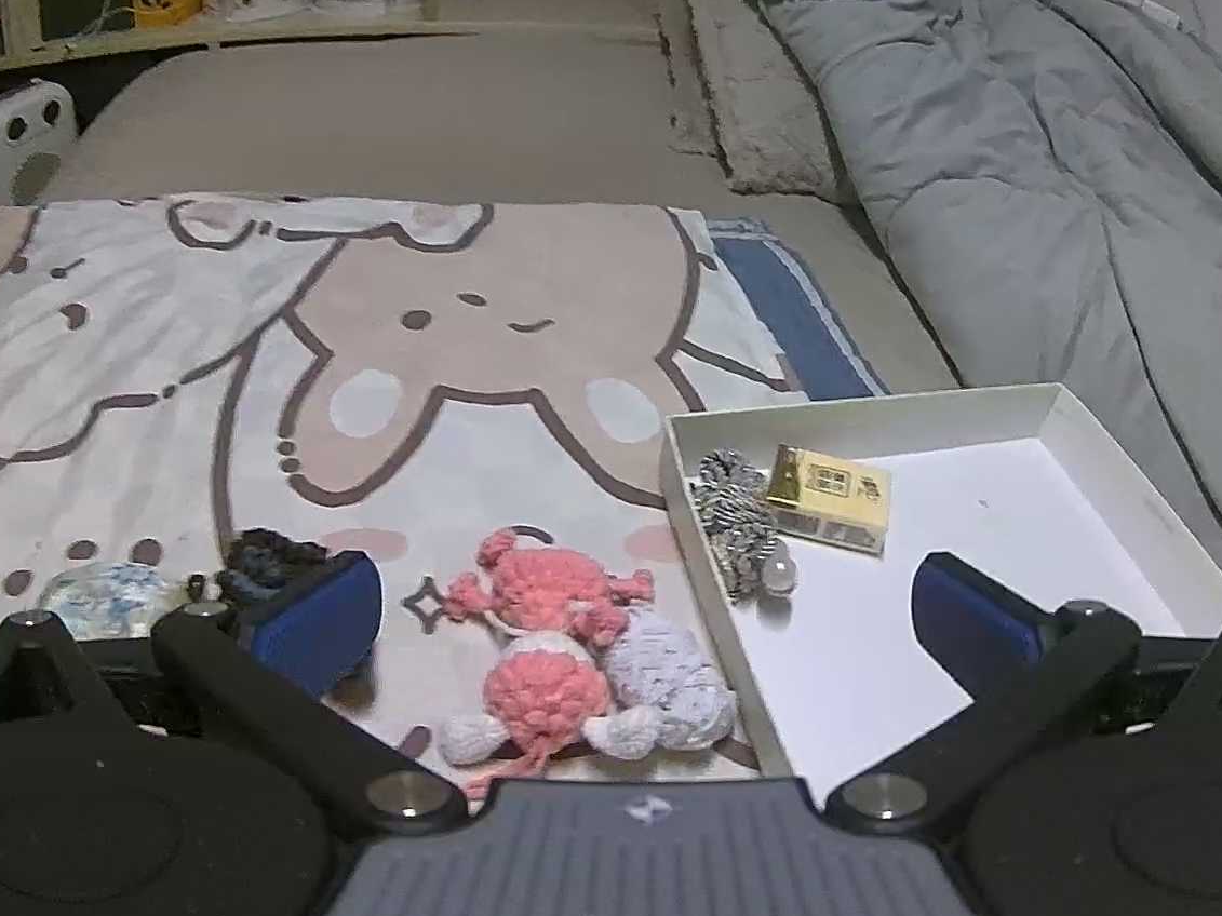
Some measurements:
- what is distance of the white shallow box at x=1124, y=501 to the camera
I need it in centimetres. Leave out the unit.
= 48.0
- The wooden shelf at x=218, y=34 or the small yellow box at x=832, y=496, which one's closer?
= small yellow box
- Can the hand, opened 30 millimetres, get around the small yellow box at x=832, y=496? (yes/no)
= No.
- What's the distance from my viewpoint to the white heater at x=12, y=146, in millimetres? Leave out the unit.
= 852
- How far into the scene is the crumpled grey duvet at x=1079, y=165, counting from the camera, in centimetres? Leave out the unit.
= 68.9
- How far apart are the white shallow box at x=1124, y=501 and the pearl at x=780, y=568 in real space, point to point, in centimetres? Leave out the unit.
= 27.4
